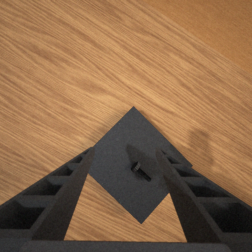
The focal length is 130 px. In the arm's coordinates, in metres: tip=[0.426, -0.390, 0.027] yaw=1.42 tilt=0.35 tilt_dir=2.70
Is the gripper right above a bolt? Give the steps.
Bolt: at (136, 167)
Spot straight below the gripper: (119, 143)
Gap right in the image ≈ 0.027 m
Gap up in the image ≈ -0.039 m
Image right, in the arm's axes = (cos(yaw), sin(yaw)) = (cos(1.42), sin(1.42)) = (0.150, 0.989)
Image up, in the arm's axes = (-sin(yaw), cos(yaw)) = (-0.989, 0.150)
Move = gap right × image right + gap up × image up = 0.027 × (0.150, 0.989) + (-0.039) × (-0.989, 0.150) = (0.043, 0.021) m
Target = tip + move = (0.426, -0.390) + (0.043, 0.021) = (0.469, -0.369) m
Length of the move = √(0.043² + 0.021²) = 0.048 m
Lined up (within 0.02 m)? 0.048 ≥ 0.02, so no
